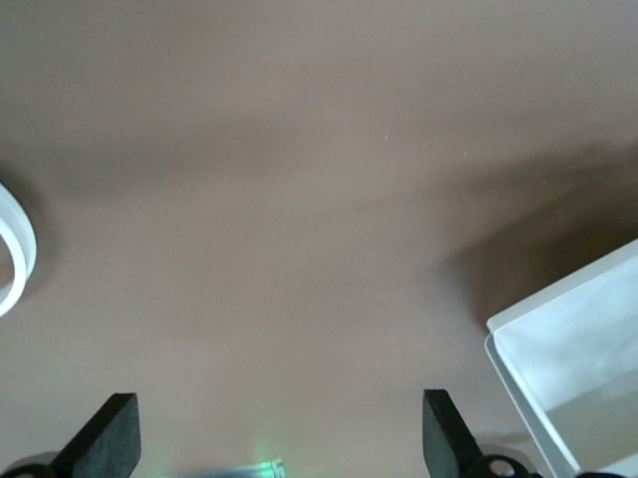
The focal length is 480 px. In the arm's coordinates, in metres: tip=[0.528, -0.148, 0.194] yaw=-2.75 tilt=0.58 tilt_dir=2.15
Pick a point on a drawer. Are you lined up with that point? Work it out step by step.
Drawer: pixel (608, 353)
Going straight down, the gripper lands at: (259, 127)
Offset right in the picture ≈ 0.291 m
Offset up in the picture ≈ -0.213 m
Picture right, in the arm's axes = (cos(yaw), sin(yaw)) = (cos(-2.75), sin(-2.75)) = (-0.924, -0.382)
Picture up, in the arm's axes = (-sin(yaw), cos(yaw)) = (0.382, -0.924)
Move = offset right × picture right + offset up × picture up = 0.291 × (-0.924, -0.382) + (-0.213) × (0.382, -0.924) = (-0.350, 0.086) m
Target = tip + move = (0.528, -0.148) + (-0.350, 0.086) = (0.178, -0.062) m
Distance to move = √((-0.350)² + 0.086²) = 0.360 m
Lined up (within 0.02 m)? 0.360 ≥ 0.02, so no
